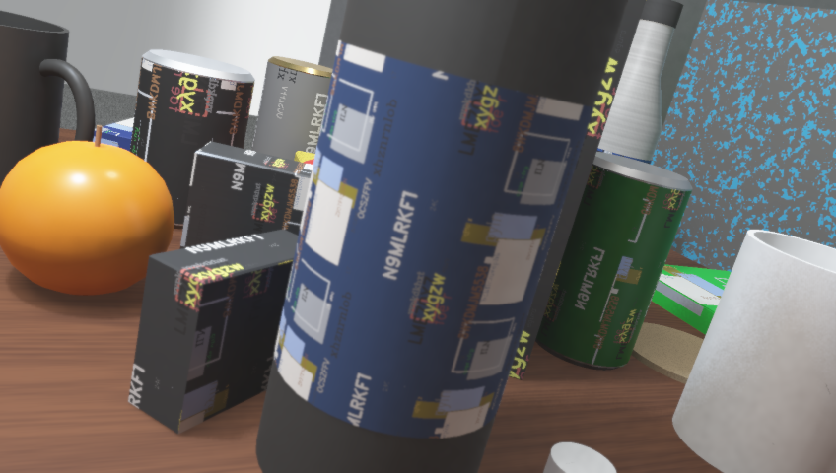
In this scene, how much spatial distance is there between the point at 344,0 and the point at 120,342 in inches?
222.84

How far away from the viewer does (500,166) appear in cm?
19.8

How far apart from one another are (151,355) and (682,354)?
34.9 cm

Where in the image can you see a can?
(291,107)

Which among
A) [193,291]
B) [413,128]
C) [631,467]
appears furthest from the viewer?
[631,467]

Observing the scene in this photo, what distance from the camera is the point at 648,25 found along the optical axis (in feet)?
1.669

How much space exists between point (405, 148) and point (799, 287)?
0.695 ft

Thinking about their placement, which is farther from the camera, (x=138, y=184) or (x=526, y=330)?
(x=526, y=330)

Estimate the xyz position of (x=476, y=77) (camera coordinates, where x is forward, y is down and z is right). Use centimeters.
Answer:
(18.9, -4.4, 1.6)

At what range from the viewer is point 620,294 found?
0.394m

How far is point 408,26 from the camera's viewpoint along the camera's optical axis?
0.627 ft

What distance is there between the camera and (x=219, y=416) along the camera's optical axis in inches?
10.85

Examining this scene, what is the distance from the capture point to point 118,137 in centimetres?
55.5

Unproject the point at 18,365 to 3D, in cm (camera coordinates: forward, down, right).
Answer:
(27.5, 5.2, -16.1)

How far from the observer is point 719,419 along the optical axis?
33.4 centimetres

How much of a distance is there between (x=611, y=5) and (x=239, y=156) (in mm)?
196

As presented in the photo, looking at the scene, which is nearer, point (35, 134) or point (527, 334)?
point (527, 334)

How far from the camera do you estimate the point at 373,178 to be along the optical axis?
20.3 cm
